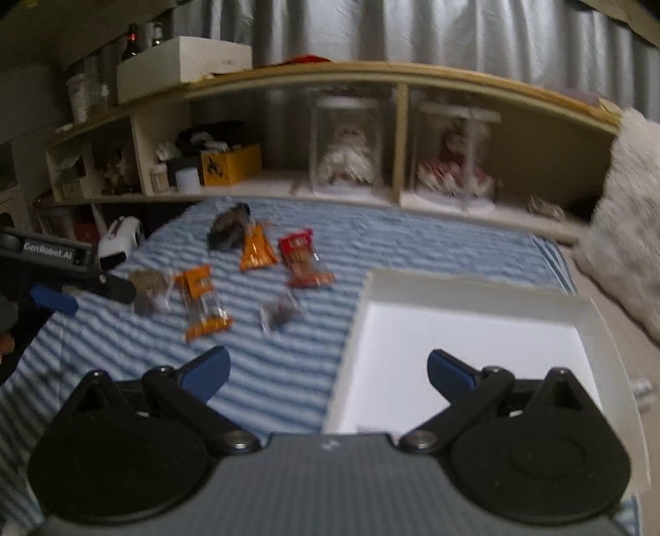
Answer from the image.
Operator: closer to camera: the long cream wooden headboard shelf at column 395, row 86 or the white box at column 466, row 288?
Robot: the white box
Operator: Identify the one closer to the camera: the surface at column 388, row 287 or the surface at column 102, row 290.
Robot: the surface at column 102, row 290
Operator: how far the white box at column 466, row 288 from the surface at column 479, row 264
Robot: ~11.8 cm
